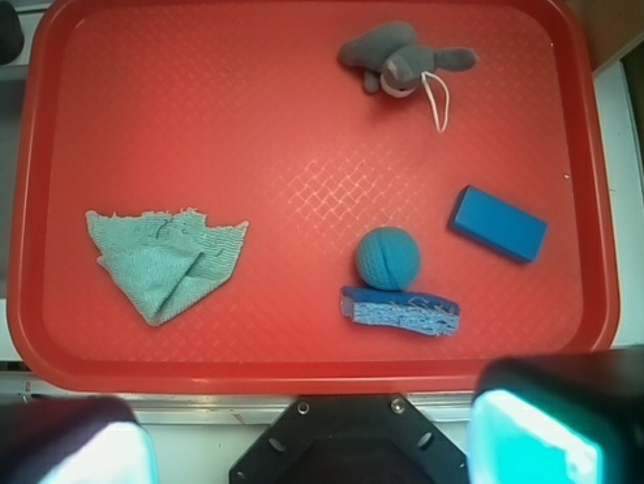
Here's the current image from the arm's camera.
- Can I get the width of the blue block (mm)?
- 33 millimeters
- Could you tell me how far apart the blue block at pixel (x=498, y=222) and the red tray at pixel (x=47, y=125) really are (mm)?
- 330 millimeters
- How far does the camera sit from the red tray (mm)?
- 306 millimeters
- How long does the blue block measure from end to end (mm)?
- 65 millimeters
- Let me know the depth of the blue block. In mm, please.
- 289 millimeters
